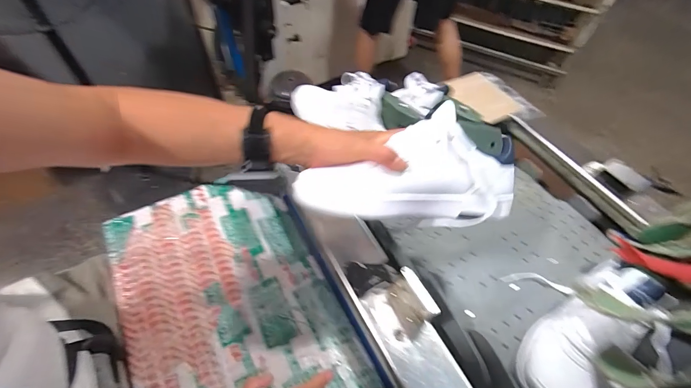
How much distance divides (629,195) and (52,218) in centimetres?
193.1

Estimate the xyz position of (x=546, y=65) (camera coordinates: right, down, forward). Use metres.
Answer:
(1.154, -0.737, 1.876)

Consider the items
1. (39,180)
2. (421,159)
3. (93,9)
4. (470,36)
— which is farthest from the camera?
(470,36)

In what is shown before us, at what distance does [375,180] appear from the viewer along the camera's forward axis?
0.368 m

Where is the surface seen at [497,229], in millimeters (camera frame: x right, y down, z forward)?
(290, 68, 620)

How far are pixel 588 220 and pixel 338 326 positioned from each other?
1.718 ft

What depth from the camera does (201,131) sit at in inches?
15.41

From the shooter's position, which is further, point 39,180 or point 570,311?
point 39,180

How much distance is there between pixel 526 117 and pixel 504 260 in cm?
35.9

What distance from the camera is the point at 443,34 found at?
1452 mm

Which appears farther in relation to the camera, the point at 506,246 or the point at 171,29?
the point at 171,29

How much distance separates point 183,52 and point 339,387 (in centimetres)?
132.9

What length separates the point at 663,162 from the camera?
5.973ft

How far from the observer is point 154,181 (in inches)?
57.62

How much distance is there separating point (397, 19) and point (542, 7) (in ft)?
3.450

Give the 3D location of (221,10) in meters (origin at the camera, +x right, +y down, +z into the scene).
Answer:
(-0.388, -0.577, 1.026)

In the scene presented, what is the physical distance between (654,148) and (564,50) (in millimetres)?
732

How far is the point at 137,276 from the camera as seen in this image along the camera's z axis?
0.560 metres

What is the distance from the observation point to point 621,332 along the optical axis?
0.413m

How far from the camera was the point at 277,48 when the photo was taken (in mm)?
1258

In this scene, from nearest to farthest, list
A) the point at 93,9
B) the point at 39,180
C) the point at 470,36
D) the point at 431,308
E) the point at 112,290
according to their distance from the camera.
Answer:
the point at 431,308
the point at 112,290
the point at 93,9
the point at 39,180
the point at 470,36

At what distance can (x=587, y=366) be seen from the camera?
1.381 ft
